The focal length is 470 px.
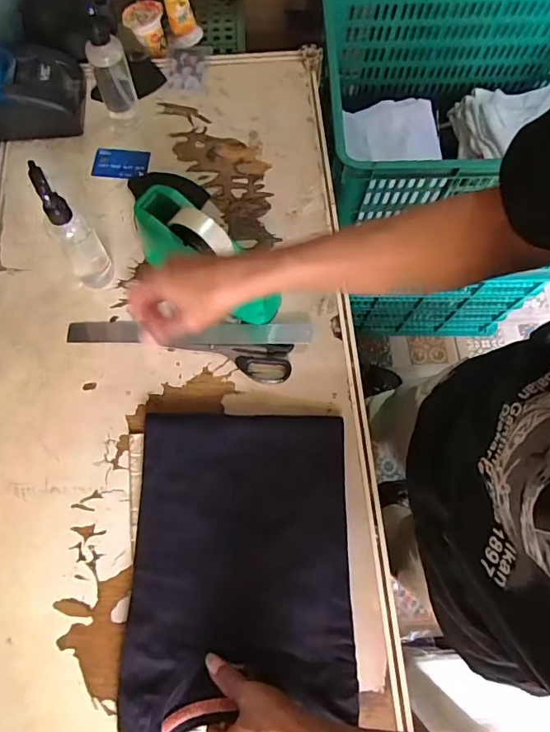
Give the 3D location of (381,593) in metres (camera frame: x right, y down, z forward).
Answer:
(0.115, 0.248, 0.523)

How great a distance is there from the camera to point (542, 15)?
0.892 metres

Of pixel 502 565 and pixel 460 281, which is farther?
pixel 460 281

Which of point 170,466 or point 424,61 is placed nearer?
point 170,466

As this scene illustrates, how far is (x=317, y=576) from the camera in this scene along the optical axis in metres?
0.517

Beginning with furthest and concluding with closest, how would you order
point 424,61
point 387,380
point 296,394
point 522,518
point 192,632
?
point 387,380, point 424,61, point 296,394, point 192,632, point 522,518

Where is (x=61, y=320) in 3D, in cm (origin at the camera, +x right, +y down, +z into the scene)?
(-28.8, -6.2, 61.6)

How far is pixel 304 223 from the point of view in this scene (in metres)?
0.668

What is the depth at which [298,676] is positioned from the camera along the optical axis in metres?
0.481

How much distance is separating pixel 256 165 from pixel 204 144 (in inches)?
3.63

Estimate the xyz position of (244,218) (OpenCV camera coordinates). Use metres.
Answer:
(-0.044, -0.212, 0.667)

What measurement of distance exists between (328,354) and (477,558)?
304 mm

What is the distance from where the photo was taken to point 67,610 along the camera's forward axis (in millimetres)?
511

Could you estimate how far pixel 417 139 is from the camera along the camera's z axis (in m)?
0.957

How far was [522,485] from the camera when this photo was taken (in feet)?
1.023

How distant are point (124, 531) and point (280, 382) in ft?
0.831

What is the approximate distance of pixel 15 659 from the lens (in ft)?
1.629

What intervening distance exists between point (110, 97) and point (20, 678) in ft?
2.513

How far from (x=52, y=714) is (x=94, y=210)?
620mm

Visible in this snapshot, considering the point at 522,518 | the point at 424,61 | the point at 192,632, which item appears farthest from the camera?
the point at 424,61

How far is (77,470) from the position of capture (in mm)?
556

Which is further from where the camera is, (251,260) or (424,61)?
(424,61)

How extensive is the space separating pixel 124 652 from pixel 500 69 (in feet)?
3.999
